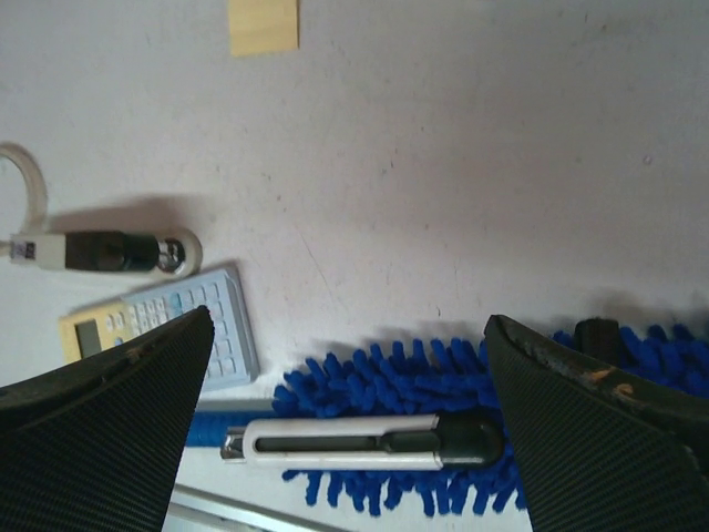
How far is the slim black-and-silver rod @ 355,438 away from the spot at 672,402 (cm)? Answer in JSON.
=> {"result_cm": 19.1}
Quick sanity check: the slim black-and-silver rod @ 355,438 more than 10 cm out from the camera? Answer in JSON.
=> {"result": true}
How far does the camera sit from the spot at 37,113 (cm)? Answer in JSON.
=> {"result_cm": 36.7}
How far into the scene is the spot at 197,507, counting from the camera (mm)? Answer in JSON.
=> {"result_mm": 326}
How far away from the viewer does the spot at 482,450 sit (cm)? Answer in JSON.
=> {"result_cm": 22.2}
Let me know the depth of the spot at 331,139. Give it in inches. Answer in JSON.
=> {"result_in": 11.5}
